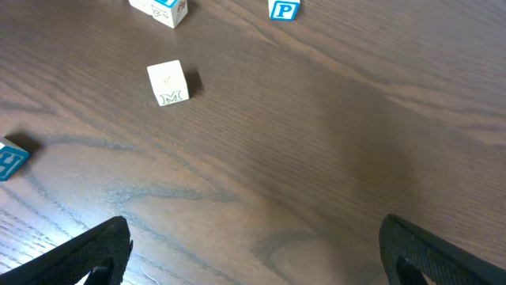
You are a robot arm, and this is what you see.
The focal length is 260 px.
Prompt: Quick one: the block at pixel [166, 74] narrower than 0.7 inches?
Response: no

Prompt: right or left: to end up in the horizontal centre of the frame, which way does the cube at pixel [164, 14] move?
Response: right

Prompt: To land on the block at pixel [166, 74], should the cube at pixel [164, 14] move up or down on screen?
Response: down

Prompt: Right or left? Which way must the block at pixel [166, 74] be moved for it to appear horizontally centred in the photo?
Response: right

